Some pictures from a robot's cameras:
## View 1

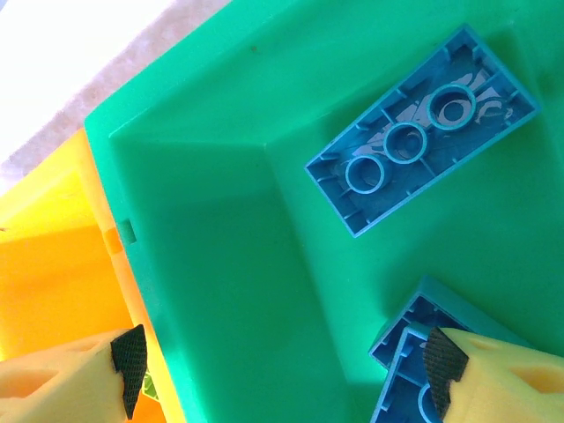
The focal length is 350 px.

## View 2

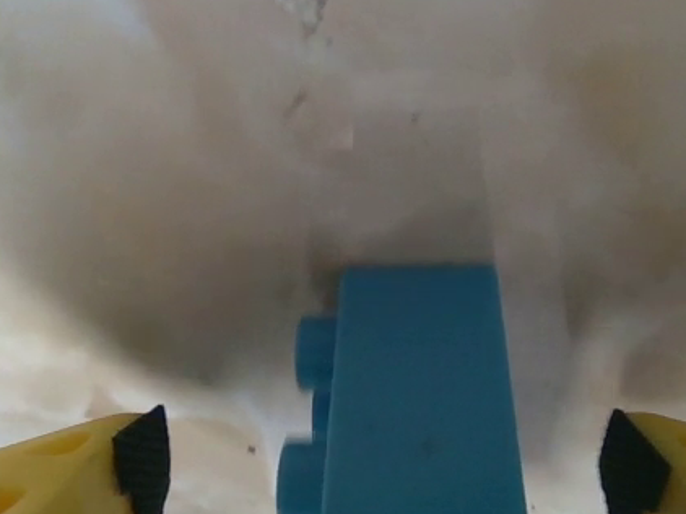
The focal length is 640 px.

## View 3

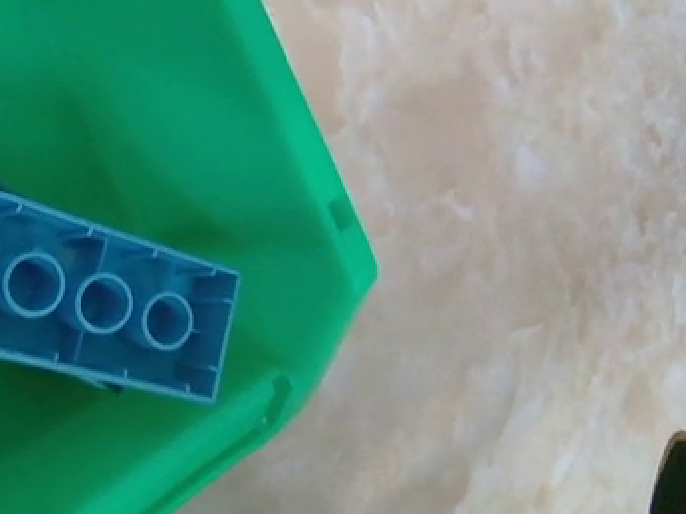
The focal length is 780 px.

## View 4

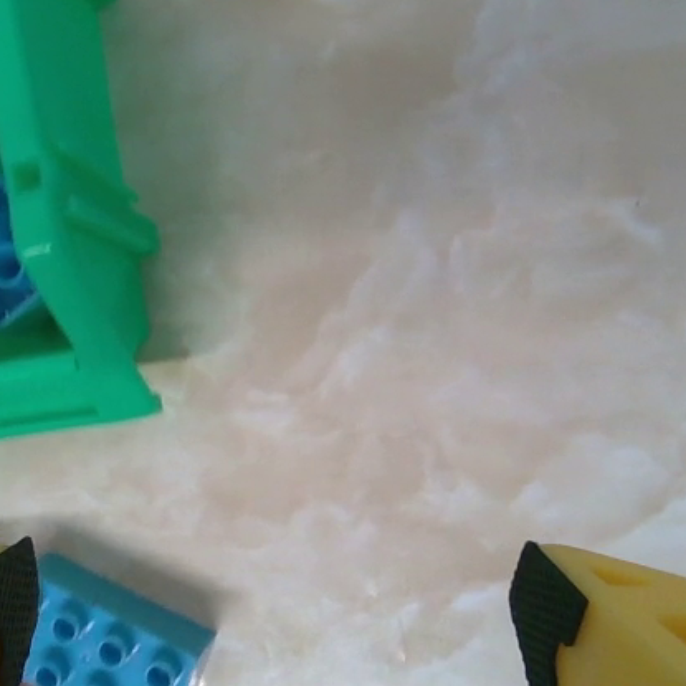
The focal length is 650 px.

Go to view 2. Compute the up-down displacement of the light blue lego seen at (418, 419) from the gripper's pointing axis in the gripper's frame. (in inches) Should be 1.0 in up.
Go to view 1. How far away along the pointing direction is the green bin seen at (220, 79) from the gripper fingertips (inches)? 1.3 in or so.
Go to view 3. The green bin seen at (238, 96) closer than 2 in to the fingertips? No.
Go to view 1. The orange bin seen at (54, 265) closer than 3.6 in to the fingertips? No.
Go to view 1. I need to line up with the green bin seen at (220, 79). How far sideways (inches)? My estimate is 0.7 in left.
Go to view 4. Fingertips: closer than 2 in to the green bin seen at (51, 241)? No.
